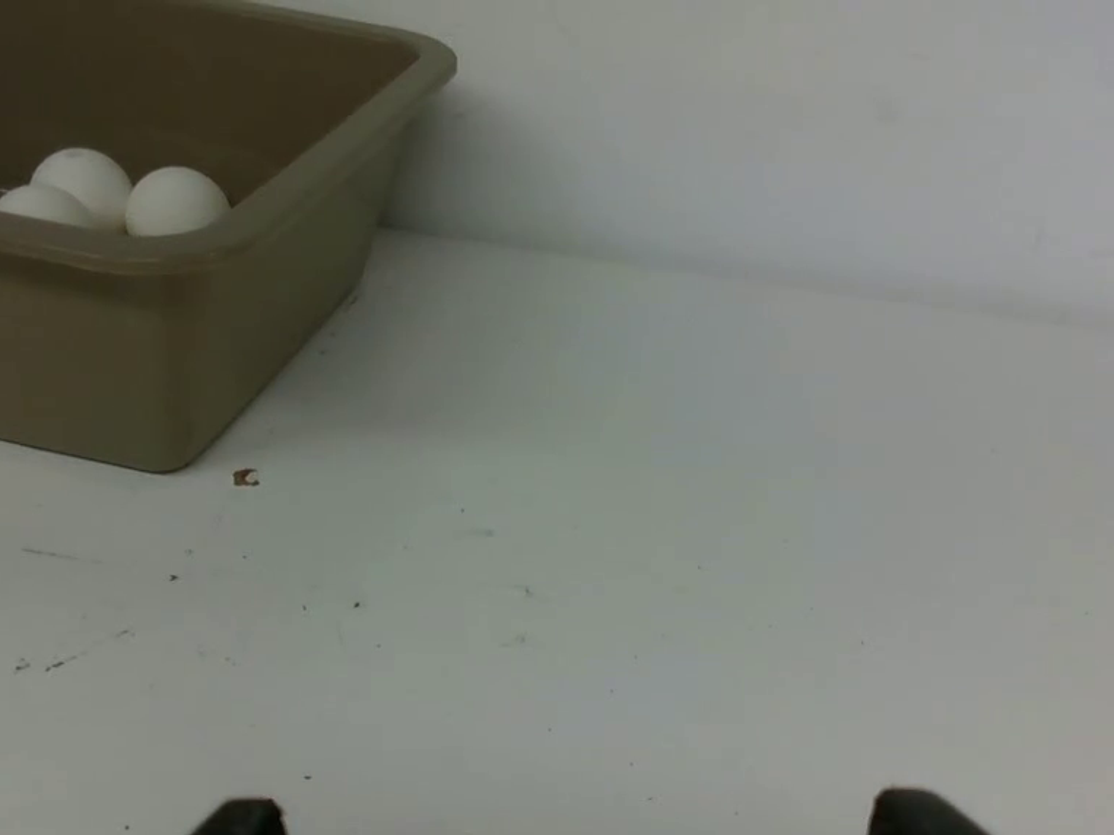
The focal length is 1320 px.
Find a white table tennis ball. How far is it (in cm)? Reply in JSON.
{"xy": [79, 170], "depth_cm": 52.1}
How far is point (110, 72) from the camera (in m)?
0.546
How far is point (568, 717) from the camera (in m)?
0.349
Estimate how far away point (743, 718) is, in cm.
35.5
